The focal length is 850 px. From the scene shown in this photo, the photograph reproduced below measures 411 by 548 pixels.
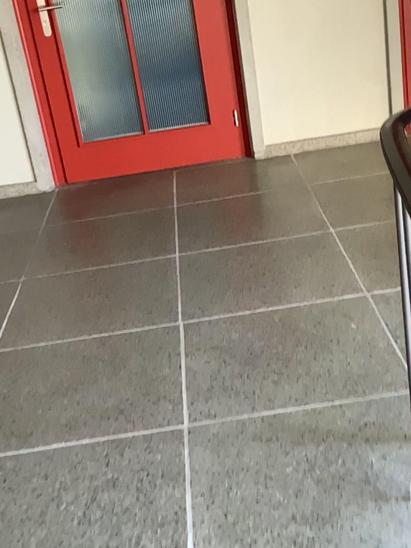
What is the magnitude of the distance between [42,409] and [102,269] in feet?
3.62

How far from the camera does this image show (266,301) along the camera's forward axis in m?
3.17

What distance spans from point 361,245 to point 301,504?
164 centimetres

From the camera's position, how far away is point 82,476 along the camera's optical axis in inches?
91.8

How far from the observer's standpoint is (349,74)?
4760 mm

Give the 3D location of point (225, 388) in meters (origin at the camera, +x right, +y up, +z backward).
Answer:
(0.06, -0.36, -2.65)

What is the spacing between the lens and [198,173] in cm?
476

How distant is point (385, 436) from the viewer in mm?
2310

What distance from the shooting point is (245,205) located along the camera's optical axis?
4172 mm

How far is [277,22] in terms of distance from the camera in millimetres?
4635

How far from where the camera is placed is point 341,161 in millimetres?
4633

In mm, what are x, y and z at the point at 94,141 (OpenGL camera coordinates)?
(-652, 777, -4990)

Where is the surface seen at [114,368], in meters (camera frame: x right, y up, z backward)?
(-0.31, -0.32, -2.87)

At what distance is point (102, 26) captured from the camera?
15.5ft

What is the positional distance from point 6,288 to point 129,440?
1409 millimetres
